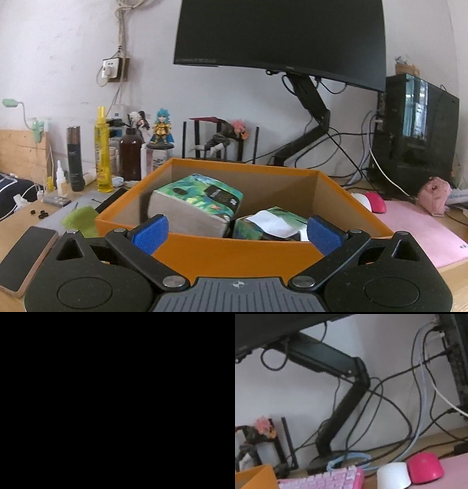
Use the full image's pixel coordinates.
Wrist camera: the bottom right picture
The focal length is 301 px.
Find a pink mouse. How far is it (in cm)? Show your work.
Position in the image: (426, 469)
Opposite edges: (409, 472), (440, 462)
Size in pixels = sqrt((440 - 409)^2 + (472 - 462)^2) = 33 px
Actual size: about 5.7 cm
Distance from the camera = focal length * actual size / size in pixels = 301 * 5.7 / 33 = 52.0 cm
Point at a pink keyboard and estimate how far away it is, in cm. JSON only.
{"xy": [320, 487], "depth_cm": 56.1}
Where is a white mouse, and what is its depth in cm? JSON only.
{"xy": [394, 479], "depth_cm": 49.9}
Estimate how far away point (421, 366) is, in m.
0.748
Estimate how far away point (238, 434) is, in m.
0.862
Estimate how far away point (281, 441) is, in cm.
85.7
